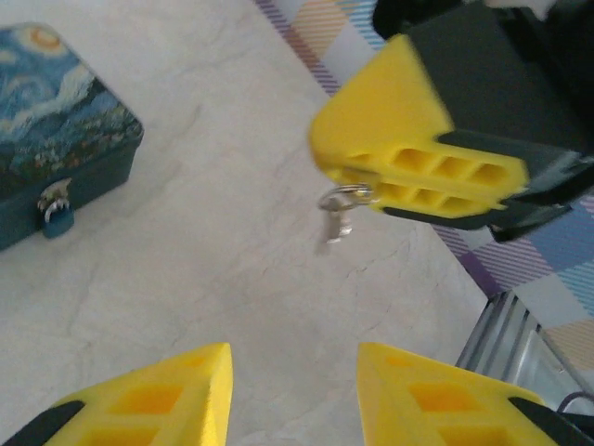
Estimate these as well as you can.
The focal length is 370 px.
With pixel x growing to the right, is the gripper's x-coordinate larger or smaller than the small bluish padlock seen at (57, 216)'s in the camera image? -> larger
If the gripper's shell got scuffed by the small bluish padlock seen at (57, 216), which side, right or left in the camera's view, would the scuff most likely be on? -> left
